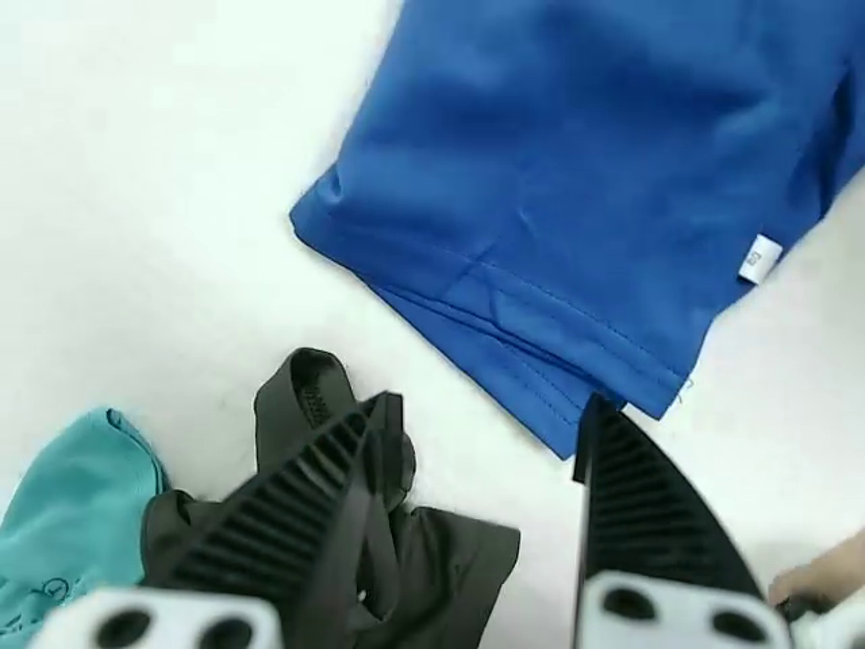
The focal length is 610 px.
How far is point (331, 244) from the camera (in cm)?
23.7
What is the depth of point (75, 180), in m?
0.252
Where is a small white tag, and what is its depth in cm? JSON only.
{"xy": [764, 256], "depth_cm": 21.0}
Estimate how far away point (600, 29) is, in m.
0.197
